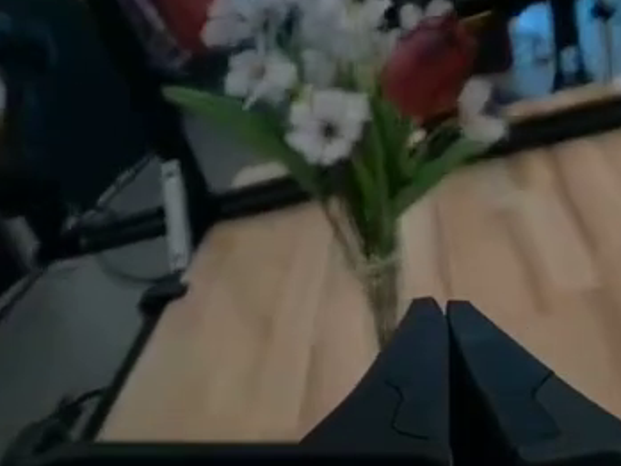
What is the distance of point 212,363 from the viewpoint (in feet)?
1.918

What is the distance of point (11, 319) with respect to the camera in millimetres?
2632

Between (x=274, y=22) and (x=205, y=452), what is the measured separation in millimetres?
284

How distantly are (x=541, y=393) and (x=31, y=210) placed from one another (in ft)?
3.041

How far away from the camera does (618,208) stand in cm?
57.3

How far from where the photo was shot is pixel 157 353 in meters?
0.633

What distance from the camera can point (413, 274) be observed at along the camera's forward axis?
0.596 meters

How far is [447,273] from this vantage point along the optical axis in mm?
580

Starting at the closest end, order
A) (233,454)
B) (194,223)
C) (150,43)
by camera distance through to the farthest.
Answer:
1. (233,454)
2. (150,43)
3. (194,223)

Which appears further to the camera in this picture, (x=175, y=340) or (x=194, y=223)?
(x=194, y=223)

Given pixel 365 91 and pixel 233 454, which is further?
pixel 365 91

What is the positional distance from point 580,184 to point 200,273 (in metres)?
0.477

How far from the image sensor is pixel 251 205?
84.9 centimetres

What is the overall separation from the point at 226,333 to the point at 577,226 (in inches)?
14.99

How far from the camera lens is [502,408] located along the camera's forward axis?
0.065 m

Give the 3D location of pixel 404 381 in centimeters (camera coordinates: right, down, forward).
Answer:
(1.2, 1.8, 7.2)

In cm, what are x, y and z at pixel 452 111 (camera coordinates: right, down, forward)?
(6.1, -5.3, 24.4)

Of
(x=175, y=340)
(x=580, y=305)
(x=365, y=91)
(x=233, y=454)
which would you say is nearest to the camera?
(x=233, y=454)

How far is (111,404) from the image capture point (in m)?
0.582

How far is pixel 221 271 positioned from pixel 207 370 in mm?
186

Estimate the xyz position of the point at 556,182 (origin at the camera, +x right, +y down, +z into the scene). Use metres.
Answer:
(0.292, -0.061, 0.660)

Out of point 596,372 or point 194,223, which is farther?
point 194,223

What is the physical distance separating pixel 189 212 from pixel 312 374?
1.277 feet
